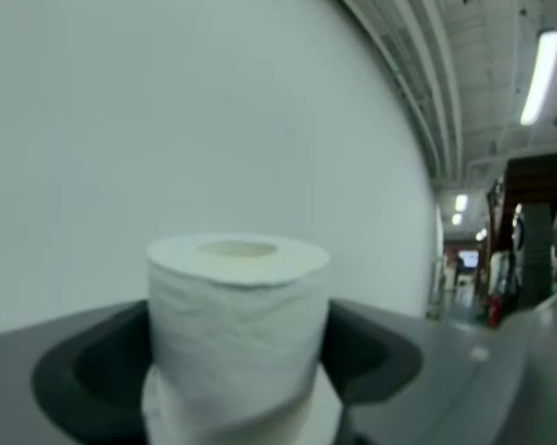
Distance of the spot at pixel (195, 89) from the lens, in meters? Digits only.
0.232
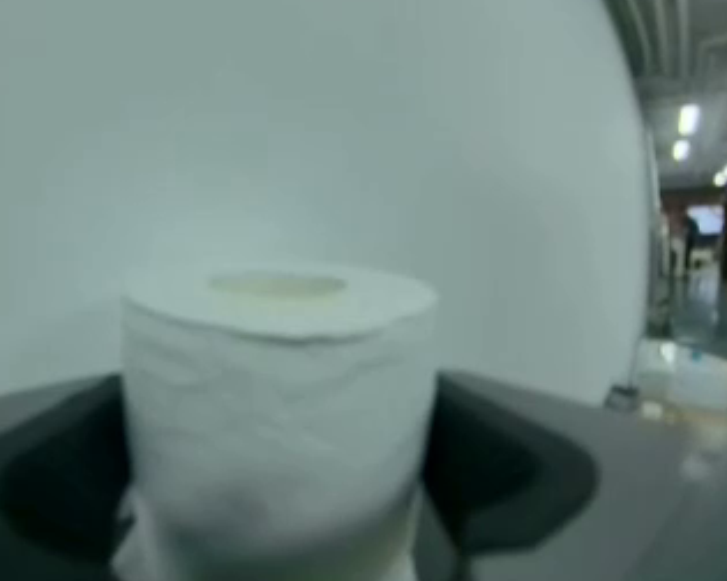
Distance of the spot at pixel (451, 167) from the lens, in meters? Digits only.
0.217
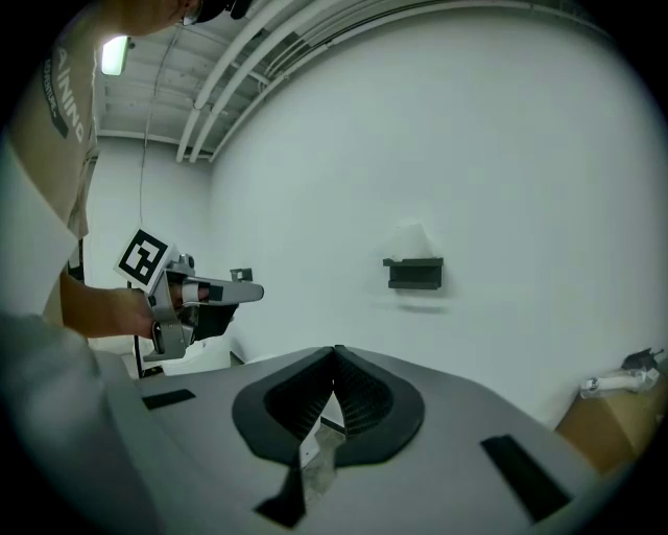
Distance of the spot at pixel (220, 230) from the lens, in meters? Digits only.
1.382
